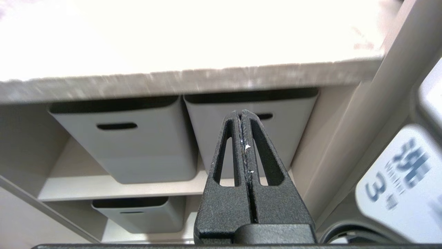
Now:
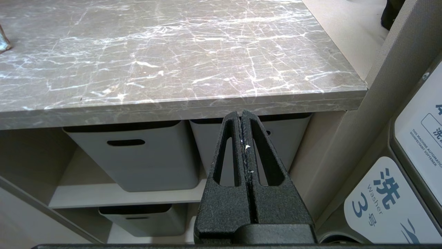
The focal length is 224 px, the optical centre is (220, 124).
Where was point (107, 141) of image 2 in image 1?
[97, 125]
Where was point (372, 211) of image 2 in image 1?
[391, 192]
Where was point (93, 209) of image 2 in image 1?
[85, 202]
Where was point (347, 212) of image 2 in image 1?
[360, 197]
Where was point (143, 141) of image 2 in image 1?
[135, 125]
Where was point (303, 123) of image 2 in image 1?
[309, 103]
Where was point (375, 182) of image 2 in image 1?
[395, 159]
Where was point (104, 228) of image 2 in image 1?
[99, 223]
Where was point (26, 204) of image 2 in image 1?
[12, 195]
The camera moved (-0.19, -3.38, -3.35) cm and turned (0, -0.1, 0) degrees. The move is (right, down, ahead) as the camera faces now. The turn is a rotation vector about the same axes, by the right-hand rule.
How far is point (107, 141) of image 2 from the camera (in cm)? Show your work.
In image 1: (97, 125)
Lens distortion: small
Corrected for the turn = (97, 125) rotated by (0, 0.1, 0) degrees = (98, 125)
Shift in y = 125 - 141 = -16 px
Pixels from centre = 125 - 124 = 1 px
Depth = (focal length × move down - pixels from centre × move ahead) / shift = (224 × (-3.38) - 1 × (-3.35)) / (-16) = (-757.12 - (-3.35)) / (-16) = -753.77 / (-16) = 47.1 cm
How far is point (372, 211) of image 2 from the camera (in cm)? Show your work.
In image 1: (391, 192)
Lens distortion: small
Corrected for the turn = (391, 192) rotated by (0, 0.1, 0) degrees = (392, 192)
Shift in x = 392 - 372 = 20 px
Pixels from centre = 392 - 220 = 172 px
Depth = (focal length × move right - pixels from centre × move ahead) / shift = (224 × (-0.19) - 172 × (-3.35)) / 20 = (-42.56 - (-576.2)) / 20 = 533.64 / 20 = 26.7 cm
